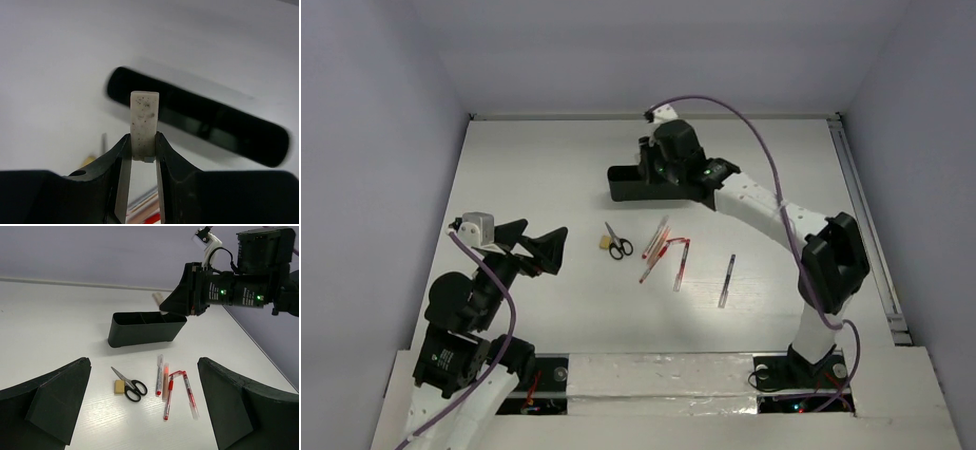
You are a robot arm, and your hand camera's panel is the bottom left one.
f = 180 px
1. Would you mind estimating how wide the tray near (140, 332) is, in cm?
Close to 10.0 cm.
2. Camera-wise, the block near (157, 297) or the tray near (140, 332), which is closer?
The closer one is the block.
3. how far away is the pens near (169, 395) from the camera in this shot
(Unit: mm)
The pens near (169, 395) sits about 483 mm away.
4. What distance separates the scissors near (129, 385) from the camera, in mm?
Estimated at 466 mm.
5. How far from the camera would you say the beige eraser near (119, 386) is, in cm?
Its depth is about 44.4 cm.
